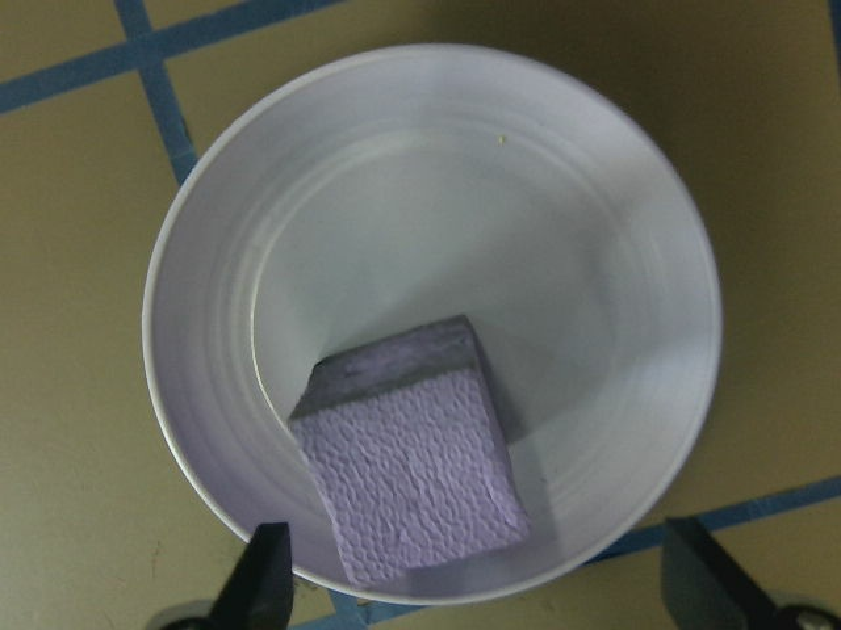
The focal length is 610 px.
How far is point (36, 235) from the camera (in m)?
0.226
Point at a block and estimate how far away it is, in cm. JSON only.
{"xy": [414, 474], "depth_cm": 17.7}
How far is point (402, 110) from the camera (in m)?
0.208
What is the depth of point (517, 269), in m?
0.227
